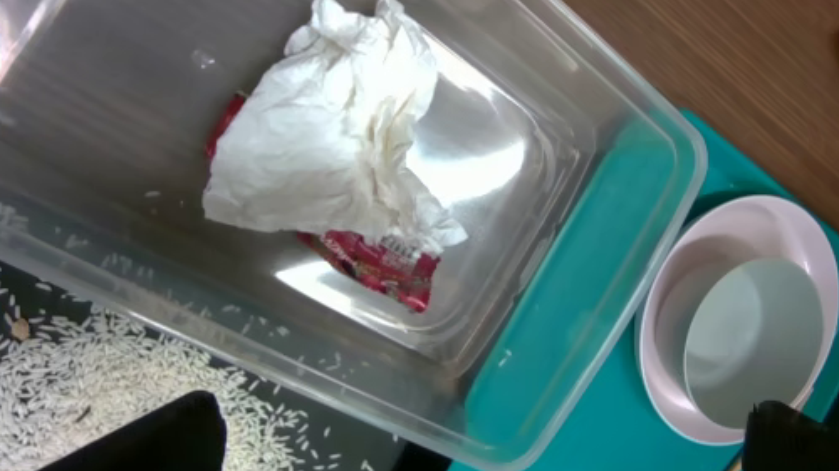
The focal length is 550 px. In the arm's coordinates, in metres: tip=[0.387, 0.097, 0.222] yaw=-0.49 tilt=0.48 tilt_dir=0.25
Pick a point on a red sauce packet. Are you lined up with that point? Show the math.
Red sauce packet: at (393, 269)
Going straight down, the gripper lands at: (348, 246)
Gap right in the picture ≈ 0.023 m
Gap up in the picture ≈ -0.014 m
Picture right, in the arm's axes = (cos(yaw), sin(yaw)) = (cos(-0.49), sin(-0.49)) = (0.882, -0.471)
Picture up, in the arm's axes = (-sin(yaw), cos(yaw)) = (0.471, 0.882)
Move = gap right × picture right + gap up × picture up = 0.023 × (0.882, -0.471) + (-0.014) × (0.471, 0.882) = (0.014, -0.023) m
New position = tip + move = (0.387, 0.097) + (0.014, -0.023) = (0.401, 0.074) m
Distance to move = √(0.014² + (-0.023)²) = 0.027 m
Lined up (within 0.02 m)? 0.027 ≥ 0.02, so no
